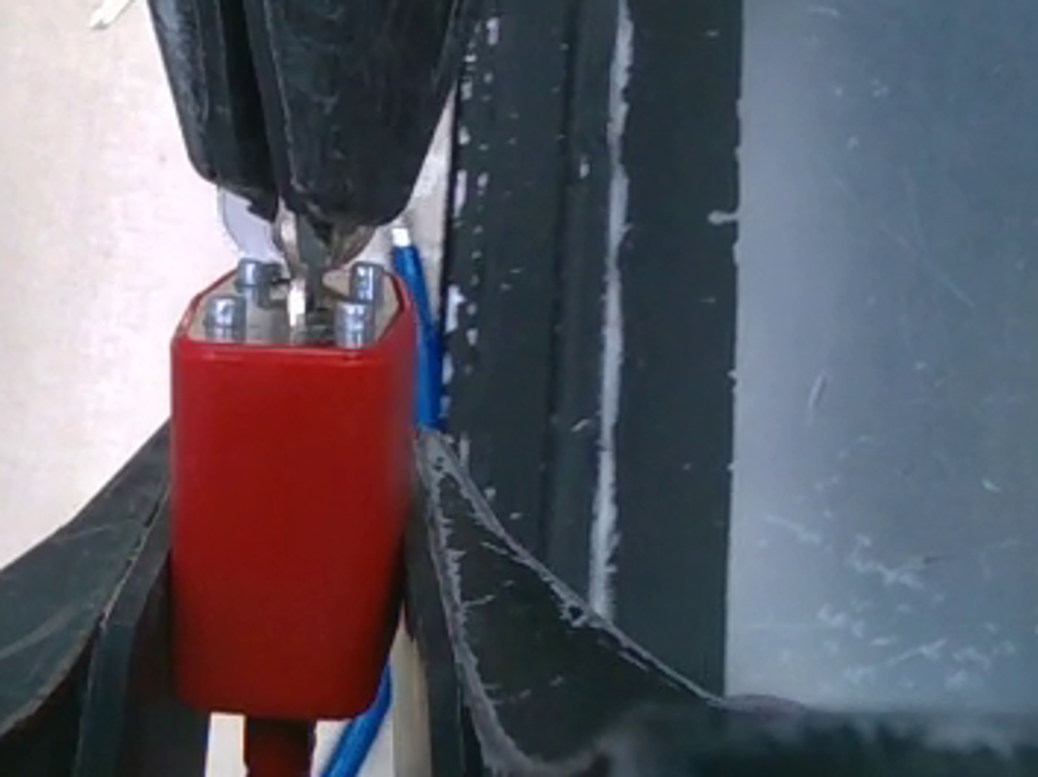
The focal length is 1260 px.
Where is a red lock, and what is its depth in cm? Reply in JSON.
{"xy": [288, 394], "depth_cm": 9.5}
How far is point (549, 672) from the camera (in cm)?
7.8
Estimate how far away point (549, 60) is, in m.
0.504
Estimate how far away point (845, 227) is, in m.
0.495
